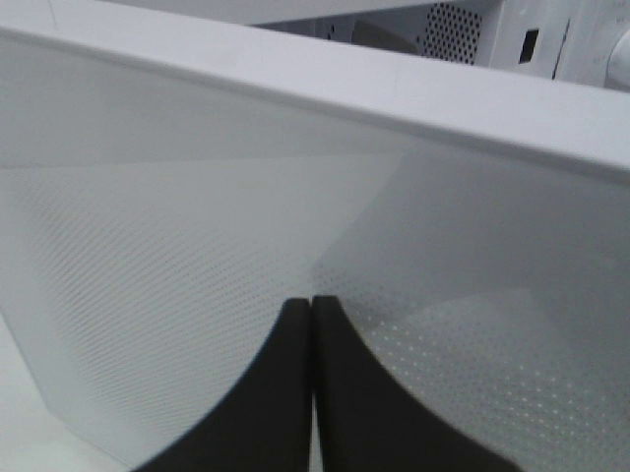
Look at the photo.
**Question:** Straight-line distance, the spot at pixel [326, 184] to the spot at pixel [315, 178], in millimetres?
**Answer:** 3 mm

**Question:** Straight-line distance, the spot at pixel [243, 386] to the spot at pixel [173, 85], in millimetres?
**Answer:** 71 mm

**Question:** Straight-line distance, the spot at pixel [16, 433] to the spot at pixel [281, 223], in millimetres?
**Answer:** 289 mm

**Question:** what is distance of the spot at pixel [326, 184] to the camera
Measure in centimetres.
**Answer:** 10.8 cm

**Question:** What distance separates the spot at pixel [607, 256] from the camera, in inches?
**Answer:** 3.4 in

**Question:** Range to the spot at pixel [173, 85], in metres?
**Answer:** 0.114 m

